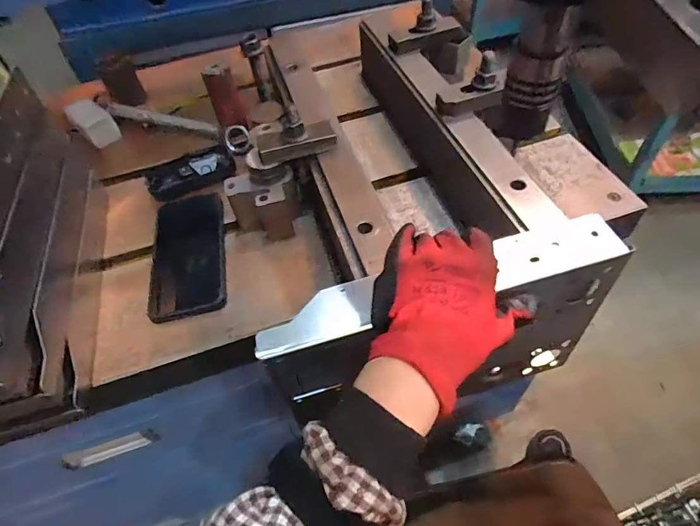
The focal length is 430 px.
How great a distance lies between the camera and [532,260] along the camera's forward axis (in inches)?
13.49

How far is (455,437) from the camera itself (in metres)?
1.002

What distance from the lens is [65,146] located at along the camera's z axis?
469 millimetres

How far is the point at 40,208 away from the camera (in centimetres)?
40.0

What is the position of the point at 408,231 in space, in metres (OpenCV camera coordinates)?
(0.050, -0.027, 0.363)

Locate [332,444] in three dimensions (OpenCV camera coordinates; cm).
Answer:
(-1.0, 10.3, 24.3)

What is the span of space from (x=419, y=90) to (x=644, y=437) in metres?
1.099

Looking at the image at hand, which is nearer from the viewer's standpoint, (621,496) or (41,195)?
(41,195)

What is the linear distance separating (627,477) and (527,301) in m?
1.055

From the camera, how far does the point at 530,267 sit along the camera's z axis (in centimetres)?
34.0

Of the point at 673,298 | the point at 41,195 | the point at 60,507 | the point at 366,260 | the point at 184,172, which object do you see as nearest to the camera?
the point at 366,260

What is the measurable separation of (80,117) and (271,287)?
1.388 ft

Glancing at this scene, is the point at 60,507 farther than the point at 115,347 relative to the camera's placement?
Yes

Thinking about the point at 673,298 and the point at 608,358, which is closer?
the point at 608,358

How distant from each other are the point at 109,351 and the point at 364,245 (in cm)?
27.8

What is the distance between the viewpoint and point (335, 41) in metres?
0.752

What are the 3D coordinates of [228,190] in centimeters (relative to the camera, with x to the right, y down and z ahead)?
(-13.2, -7.8, 46.2)

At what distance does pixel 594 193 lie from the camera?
48.7cm

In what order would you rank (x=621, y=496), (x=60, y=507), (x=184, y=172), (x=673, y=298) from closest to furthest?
(x=184, y=172) → (x=621, y=496) → (x=60, y=507) → (x=673, y=298)

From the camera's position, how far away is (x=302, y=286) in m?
0.460

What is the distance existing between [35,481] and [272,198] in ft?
4.298

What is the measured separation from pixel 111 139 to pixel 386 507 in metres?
0.645

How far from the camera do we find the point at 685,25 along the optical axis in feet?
0.466
